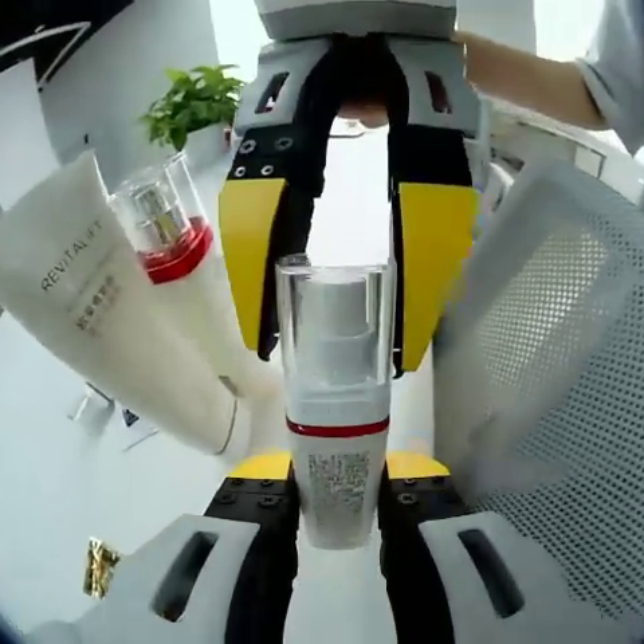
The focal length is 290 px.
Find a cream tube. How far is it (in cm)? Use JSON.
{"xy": [334, 311], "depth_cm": 6.0}
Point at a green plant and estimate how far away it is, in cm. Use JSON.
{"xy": [191, 106], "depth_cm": 52.9}
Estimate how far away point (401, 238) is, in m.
0.063
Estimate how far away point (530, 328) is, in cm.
15.2
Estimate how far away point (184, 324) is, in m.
0.119
